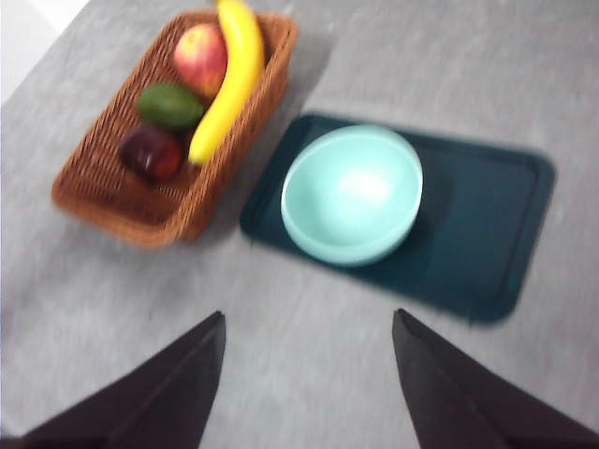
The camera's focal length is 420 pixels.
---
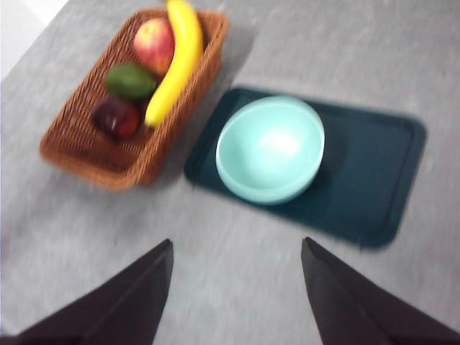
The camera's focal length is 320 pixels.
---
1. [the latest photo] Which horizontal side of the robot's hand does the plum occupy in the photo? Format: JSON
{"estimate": "left"}
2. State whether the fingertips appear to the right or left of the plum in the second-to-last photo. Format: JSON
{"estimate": "right"}
